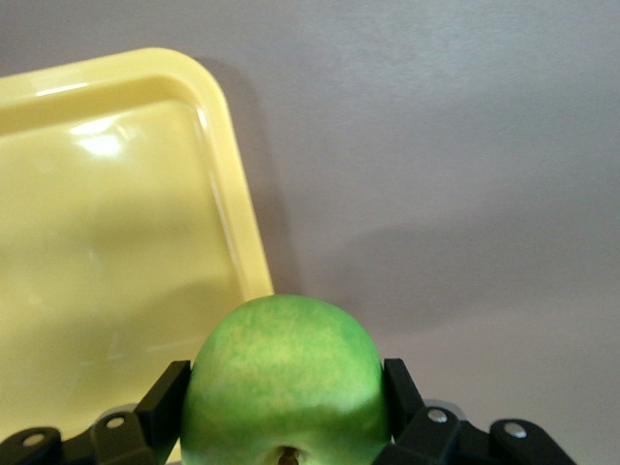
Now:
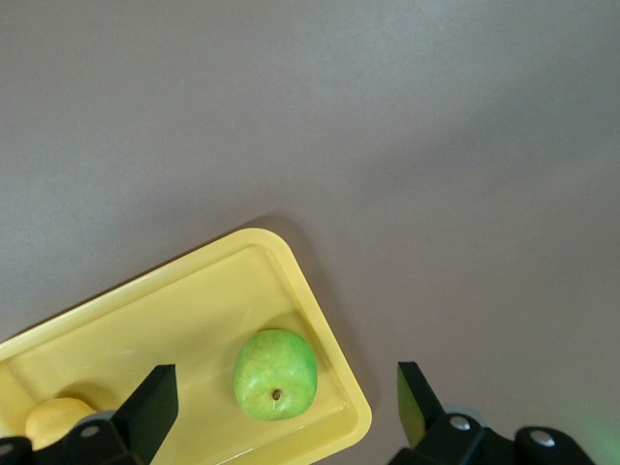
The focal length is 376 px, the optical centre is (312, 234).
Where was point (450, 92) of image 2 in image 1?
out of view
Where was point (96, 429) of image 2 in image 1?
on the gripper
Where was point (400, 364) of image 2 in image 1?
on the gripper
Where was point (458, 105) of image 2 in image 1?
out of view
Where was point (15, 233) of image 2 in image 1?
out of view
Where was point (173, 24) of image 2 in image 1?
out of view
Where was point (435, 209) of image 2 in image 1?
[460, 116]
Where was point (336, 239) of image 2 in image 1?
[304, 124]
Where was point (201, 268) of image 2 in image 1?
[84, 111]
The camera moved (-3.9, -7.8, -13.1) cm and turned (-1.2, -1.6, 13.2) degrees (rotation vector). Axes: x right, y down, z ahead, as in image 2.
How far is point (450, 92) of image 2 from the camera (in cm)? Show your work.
Same point in image 1: out of view, so can't triangulate
Depth by eye ≈ 34.0 cm
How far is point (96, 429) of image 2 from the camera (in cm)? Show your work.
Same point in image 1: it moves with the camera, so can't triangulate
Depth by eye ≈ 10.4 cm
